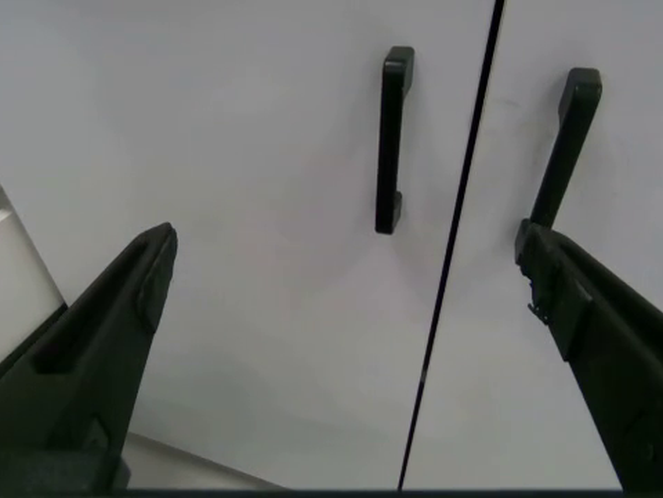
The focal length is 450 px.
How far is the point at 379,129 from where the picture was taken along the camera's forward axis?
0.251 metres

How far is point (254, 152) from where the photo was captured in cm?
28.4

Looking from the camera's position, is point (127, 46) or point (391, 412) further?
point (391, 412)

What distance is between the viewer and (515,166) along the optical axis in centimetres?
24.8

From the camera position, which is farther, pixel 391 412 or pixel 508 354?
pixel 391 412

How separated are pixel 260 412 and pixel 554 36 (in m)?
0.450

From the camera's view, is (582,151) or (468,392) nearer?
(582,151)

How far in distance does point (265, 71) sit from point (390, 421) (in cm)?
34.0

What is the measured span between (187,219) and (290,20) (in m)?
0.172

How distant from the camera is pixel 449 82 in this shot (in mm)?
227

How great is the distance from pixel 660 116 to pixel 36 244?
490 mm

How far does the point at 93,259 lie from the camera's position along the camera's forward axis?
412 mm

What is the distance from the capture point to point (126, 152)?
1.035 feet

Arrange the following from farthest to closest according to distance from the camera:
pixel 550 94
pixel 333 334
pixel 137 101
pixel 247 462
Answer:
1. pixel 247 462
2. pixel 333 334
3. pixel 137 101
4. pixel 550 94

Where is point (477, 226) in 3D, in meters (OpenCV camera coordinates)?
(0.089, -0.014, 0.279)

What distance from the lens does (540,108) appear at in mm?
224

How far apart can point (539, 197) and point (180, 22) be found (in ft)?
0.696

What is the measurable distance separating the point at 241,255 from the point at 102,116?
0.136 m

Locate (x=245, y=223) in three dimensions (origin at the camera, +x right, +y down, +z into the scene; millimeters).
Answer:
(-63, -18, 326)

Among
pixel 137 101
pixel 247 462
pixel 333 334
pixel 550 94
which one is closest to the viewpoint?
pixel 550 94

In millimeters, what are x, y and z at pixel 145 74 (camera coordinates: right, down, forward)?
(-113, -106, 270)

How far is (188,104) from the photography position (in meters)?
0.275

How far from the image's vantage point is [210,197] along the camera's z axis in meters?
0.319
